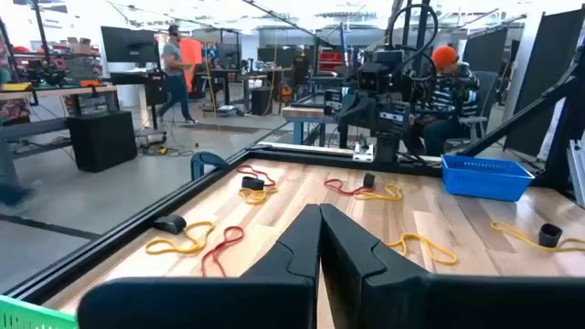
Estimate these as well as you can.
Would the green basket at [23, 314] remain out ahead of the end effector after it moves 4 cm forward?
yep
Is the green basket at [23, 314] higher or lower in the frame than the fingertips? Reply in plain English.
The green basket at [23, 314] is lower in the frame.
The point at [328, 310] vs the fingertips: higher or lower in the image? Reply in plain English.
The point at [328, 310] is lower in the image.
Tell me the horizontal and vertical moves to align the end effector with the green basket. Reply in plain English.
About 22.8 cm to the left and 13.7 cm down.
